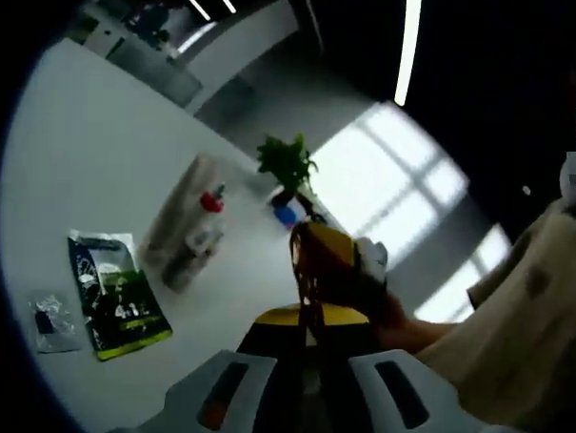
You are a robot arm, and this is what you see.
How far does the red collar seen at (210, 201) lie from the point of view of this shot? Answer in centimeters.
26.8 cm.

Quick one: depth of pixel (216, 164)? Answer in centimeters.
22.5 cm.

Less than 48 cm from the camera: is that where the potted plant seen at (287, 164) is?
No.

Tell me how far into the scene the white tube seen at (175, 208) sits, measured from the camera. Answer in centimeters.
21.8 cm.

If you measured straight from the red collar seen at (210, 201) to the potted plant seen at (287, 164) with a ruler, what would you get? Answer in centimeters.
83.5 cm.

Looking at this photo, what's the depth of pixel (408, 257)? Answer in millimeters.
2011 mm.

